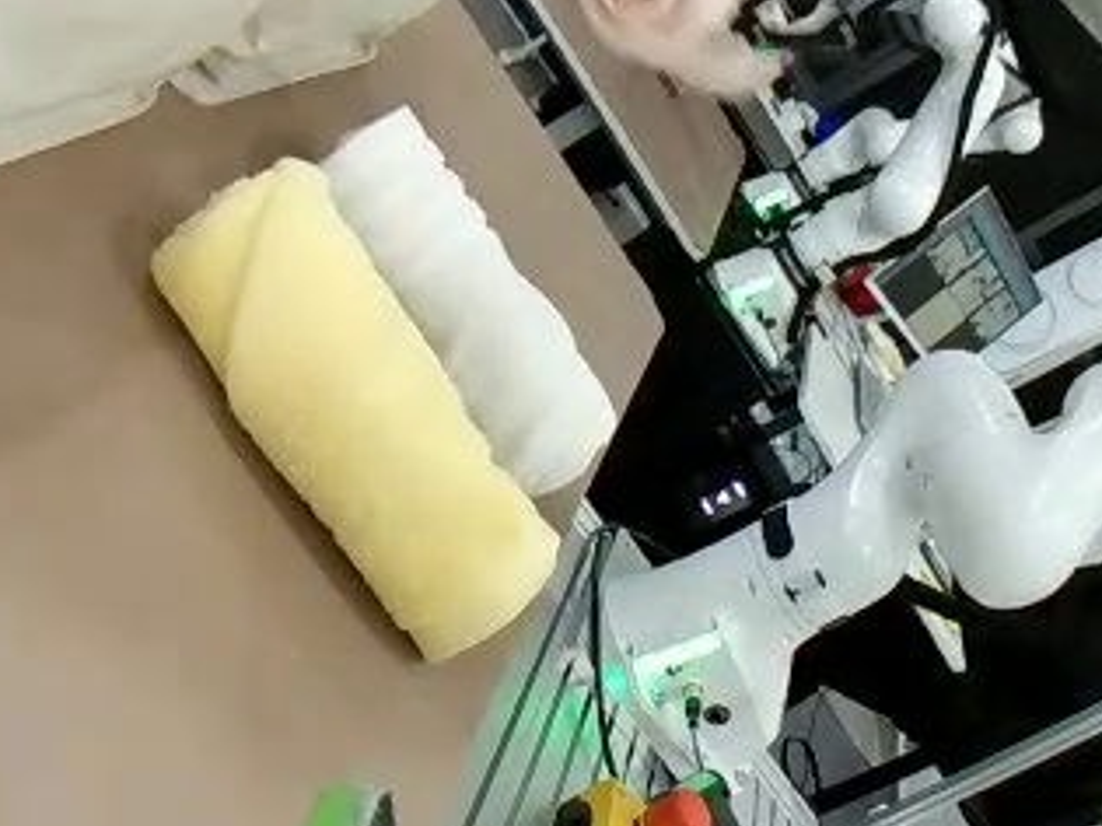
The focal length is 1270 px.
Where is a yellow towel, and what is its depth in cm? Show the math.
Pixel: (330, 379)
Edges: (216, 196), (495, 632)
Apparent size = √((495 − 216)² + (632 − 196)²) = 518 px
Real size ≈ 21.3 cm
Distance from the camera = focal length × real size ÷ apparent size = 1270 × 21.3 ÷ 518 = 52.2 cm
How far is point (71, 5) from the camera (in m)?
0.34
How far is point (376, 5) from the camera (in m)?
0.66
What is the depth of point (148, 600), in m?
0.40
